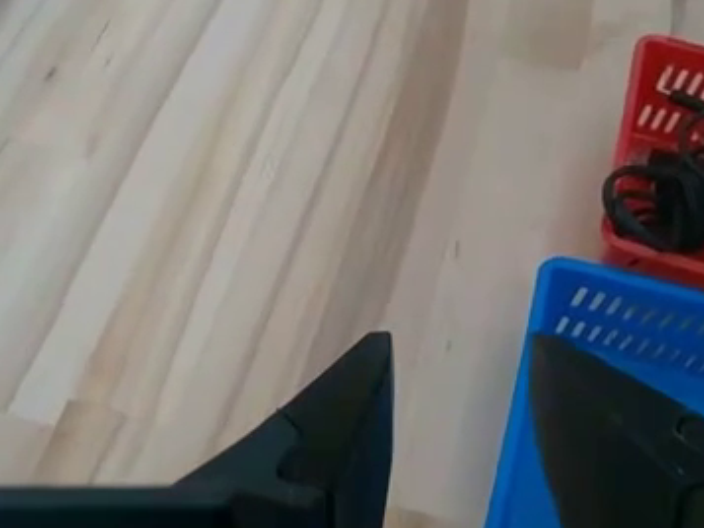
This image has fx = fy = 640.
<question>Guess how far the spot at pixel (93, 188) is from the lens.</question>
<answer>Its depth is about 32.5 centimetres.</answer>
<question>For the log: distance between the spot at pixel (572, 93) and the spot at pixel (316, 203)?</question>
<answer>Around 15.3 centimetres, point to point.</answer>
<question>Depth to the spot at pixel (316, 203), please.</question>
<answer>Somewhere near 31.7 centimetres.</answer>
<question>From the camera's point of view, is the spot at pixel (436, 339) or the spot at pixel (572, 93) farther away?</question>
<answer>The more distant is the spot at pixel (572, 93).</answer>
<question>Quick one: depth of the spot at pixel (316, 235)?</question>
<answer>Roughly 30.9 centimetres.</answer>
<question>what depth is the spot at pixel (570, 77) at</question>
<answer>Approximately 34.2 centimetres.</answer>
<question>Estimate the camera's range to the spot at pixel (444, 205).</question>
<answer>Around 31.3 centimetres.</answer>
